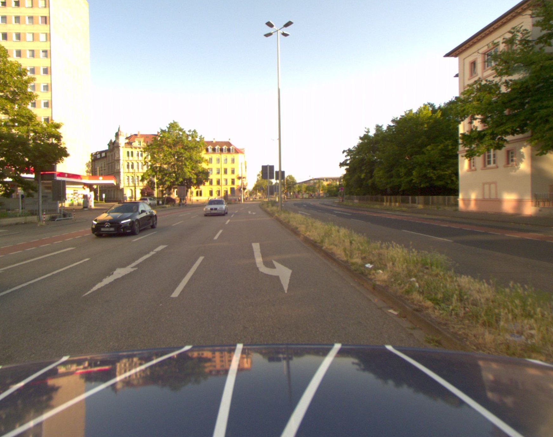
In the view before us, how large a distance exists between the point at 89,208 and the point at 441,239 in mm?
39907

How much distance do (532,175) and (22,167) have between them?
30.7 meters

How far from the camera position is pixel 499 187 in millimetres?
21616

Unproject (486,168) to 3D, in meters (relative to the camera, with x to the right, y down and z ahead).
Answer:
(14.52, -3.60, 22.47)

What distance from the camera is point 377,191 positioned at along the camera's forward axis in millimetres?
45180

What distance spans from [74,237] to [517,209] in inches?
1007

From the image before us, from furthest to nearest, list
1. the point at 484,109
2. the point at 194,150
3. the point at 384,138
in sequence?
the point at 194,150, the point at 384,138, the point at 484,109

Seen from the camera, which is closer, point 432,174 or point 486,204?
point 486,204

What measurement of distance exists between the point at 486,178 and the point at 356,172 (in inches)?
729

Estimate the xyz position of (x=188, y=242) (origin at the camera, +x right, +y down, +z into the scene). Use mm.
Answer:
(-3389, 872, 10580)

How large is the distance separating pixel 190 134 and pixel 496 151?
46.8 m

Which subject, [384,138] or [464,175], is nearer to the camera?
[464,175]

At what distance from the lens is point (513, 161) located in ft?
68.5

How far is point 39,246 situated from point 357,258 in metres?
11.3

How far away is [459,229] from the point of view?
48.2 ft

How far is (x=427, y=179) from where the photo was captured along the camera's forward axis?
3090 cm

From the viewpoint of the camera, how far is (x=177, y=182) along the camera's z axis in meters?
53.3

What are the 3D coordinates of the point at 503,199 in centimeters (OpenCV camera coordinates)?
(1475, -135, 2137)

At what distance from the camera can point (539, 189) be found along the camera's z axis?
19492 millimetres

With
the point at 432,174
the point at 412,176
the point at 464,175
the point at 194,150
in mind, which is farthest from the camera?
the point at 194,150

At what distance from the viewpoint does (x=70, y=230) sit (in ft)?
50.8

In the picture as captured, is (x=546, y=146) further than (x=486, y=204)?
No

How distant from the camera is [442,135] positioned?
32023mm
